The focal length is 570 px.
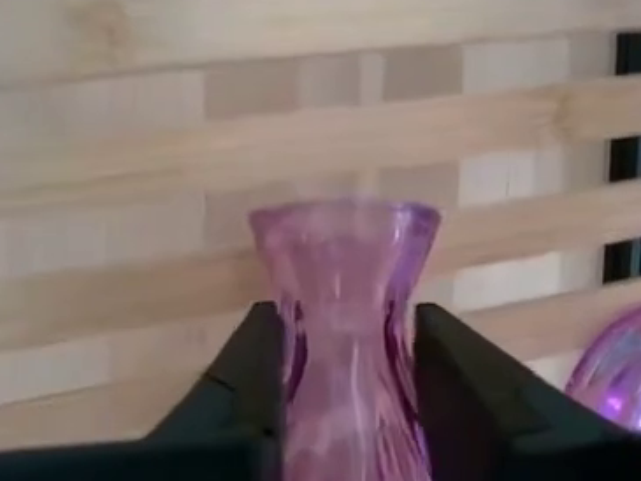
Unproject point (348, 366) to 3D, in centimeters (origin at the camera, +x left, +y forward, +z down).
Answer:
(-0.5, 9.8, 2.2)

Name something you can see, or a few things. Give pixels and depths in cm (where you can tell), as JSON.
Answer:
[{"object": "shelf", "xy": [81, 129]}, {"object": "pink vase", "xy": [345, 394], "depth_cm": 9.7}]

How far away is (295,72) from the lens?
0.407ft

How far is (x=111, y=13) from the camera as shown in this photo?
0.114 meters

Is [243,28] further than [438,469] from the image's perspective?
Yes

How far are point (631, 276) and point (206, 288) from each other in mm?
111

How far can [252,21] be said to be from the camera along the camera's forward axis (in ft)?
0.396

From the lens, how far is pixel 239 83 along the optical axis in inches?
4.79

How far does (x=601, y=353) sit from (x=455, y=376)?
0.305ft

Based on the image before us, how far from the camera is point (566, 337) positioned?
0.493 ft

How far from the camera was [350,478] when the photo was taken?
97 millimetres

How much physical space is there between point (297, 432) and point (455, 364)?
0.031m

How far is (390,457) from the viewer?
9.9cm

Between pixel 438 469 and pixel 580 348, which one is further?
pixel 580 348

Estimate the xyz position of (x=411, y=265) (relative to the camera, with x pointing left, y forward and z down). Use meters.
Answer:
(-0.017, 0.106, 0.005)

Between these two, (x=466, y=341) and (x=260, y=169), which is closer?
(x=466, y=341)

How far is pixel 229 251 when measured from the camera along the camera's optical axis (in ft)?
0.408
